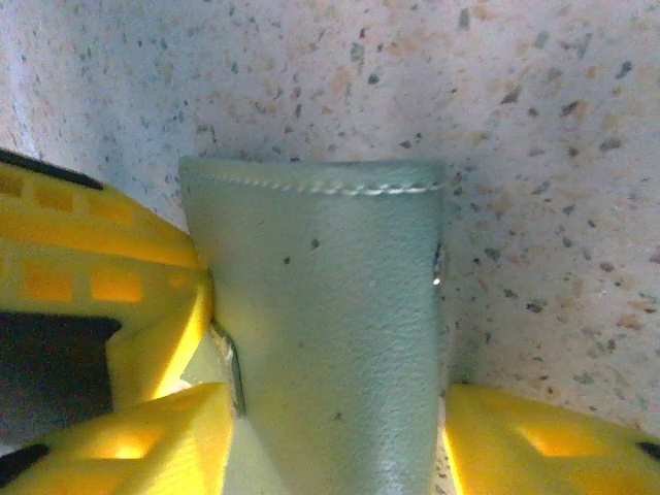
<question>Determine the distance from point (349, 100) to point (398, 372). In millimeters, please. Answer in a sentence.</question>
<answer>The direct distance between point (349, 100) and point (398, 372) works out to 55 millimeters.</answer>
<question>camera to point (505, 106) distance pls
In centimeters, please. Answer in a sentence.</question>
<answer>The camera sees point (505, 106) at a depth of 6.9 centimeters.</answer>
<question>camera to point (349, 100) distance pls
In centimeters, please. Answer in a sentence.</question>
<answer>The range from the camera to point (349, 100) is 8.3 centimeters.</answer>
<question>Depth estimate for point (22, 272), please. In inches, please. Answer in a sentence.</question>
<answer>From the viewpoint of this photo, point (22, 272) is 2.7 inches away.</answer>
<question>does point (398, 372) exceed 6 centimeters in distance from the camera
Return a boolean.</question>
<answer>True</answer>
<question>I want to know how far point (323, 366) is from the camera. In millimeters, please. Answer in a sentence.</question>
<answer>The depth of point (323, 366) is 75 millimeters.</answer>
